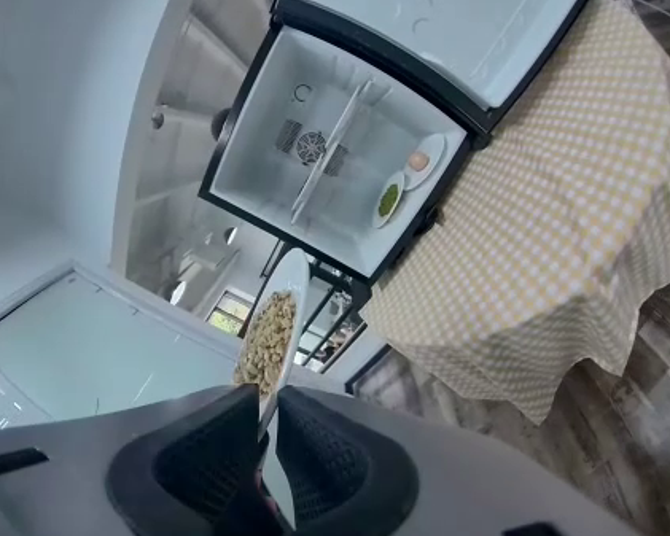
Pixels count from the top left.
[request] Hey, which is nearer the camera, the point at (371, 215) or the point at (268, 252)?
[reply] The point at (371, 215).
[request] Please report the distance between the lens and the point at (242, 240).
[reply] 4.26 m.
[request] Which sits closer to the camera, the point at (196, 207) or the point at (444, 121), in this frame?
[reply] The point at (444, 121).
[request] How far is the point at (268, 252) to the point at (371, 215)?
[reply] 3.87 m.
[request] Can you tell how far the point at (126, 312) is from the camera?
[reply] 1.21 m.
